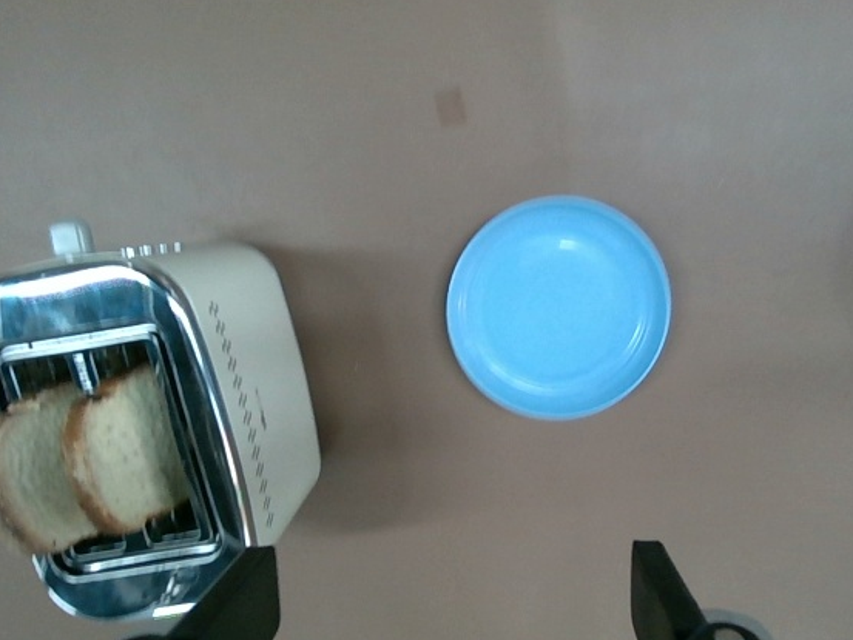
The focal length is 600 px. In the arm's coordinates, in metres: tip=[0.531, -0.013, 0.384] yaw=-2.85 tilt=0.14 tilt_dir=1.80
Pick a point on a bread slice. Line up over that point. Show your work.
Bread slice: pixel (127, 474)
Going straight down, the gripper lands at: (488, 301)
Error right in the picture ~ -0.223 m
Error up in the picture ~ -0.069 m
Picture right, in the arm's axes = (cos(yaw), sin(yaw)) = (cos(-2.85), sin(-2.85)) = (-0.958, -0.287)
Picture up, in the arm's axes = (-sin(yaw), cos(yaw)) = (0.287, -0.958)
Move = error right * picture right + error up * picture up = -0.223 * (-0.958, -0.287) + (-0.069) * (0.287, -0.958) = (0.194, 0.130) m
New position = tip + move = (0.531, -0.013) + (0.194, 0.130) = (0.725, 0.117) m
Length of the move = sqrt(0.194**2 + 0.130**2) = 0.234 m
Already lined up (within 0.02 m)? 0.234 >= 0.02, so no
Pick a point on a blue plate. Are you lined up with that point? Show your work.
Blue plate: pixel (559, 293)
Going straight down, the gripper lands at: (488, 301)
Error right in the picture ~ 0.064 m
Error up in the picture ~ 0.006 m
Picture right, in the arm's axes = (cos(yaw), sin(yaw)) = (cos(-2.85), sin(-2.85)) = (-0.958, -0.287)
Picture up, in the arm's axes = (-sin(yaw), cos(yaw)) = (0.287, -0.958)
Move = error right * picture right + error up * picture up = 0.064 * (-0.958, -0.287) + 0.006 * (0.287, -0.958) = (-0.060, -0.024) m
New position = tip + move = (0.531, -0.013) + (-0.060, -0.024) = (0.471, -0.037) m
Length of the move = sqrt((-0.060)**2 + (-0.024)**2) = 0.065 m
Lined up (within 0.02 m)? 0.065 >= 0.02, so no
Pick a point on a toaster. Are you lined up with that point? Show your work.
Toaster: pixel (199, 312)
Going straight down, the gripper lands at: (488, 301)
Error right in the picture ~ -0.183 m
Error up in the picture ~ 0.026 m
Picture right, in the arm's axes = (cos(yaw), sin(yaw)) = (cos(-2.85), sin(-2.85)) = (-0.958, -0.287)
Picture up, in the arm's axes = (-sin(yaw), cos(yaw)) = (0.287, -0.958)
Move = error right * picture right + error up * picture up = -0.183 * (-0.958, -0.287) + 0.026 * (0.287, -0.958) = (0.183, 0.028) m
New position = tip + move = (0.531, -0.013) + (0.183, 0.028) = (0.714, 0.015) m
Length of the move = sqrt(0.183**2 + 0.028**2) = 0.185 m
Lined up (within 0.02 m)? 0.185 >= 0.02, so no
